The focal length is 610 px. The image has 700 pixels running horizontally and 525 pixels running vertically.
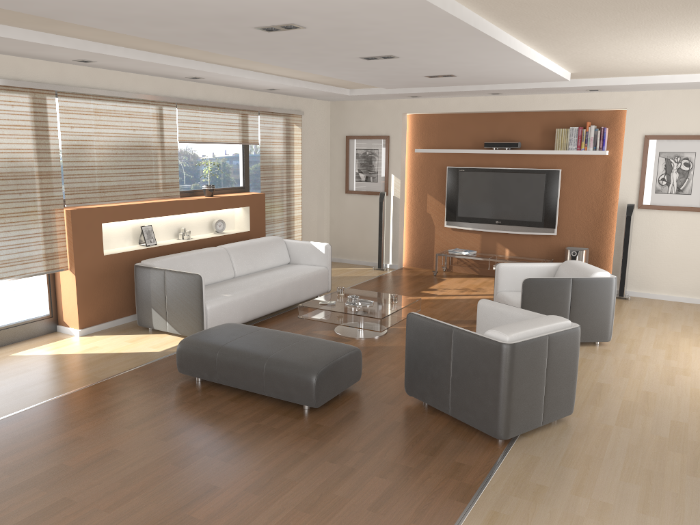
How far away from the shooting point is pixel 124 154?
611 centimetres

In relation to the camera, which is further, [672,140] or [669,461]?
[672,140]

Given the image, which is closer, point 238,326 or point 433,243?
point 238,326

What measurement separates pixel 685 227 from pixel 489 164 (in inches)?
103

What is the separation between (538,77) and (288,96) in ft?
12.0

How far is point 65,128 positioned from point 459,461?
14.7 feet

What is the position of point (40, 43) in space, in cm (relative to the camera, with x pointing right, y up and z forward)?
(-226, 160, 443)

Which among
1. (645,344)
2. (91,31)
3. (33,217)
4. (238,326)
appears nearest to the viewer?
(91,31)

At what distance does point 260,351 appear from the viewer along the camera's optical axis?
14.3 ft

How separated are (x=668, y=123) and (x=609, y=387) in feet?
13.2

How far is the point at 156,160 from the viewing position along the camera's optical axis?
21.3ft

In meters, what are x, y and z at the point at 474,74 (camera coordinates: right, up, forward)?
(1.21, 1.84, 5.93)

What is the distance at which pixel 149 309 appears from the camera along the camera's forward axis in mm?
5825

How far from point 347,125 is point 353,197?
1098 millimetres

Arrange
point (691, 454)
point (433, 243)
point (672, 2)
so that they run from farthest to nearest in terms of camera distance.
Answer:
point (433, 243) > point (691, 454) > point (672, 2)

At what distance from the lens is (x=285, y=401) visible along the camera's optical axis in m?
4.33

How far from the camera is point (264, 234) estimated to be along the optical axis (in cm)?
811

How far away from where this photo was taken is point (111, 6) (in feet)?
10.6

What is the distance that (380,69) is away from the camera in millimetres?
5617

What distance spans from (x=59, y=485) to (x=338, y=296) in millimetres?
3403

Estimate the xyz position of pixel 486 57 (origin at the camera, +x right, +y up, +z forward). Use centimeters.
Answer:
(109, 164, 485)

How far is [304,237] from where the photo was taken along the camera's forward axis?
9139 mm

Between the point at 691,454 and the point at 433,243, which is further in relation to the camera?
the point at 433,243
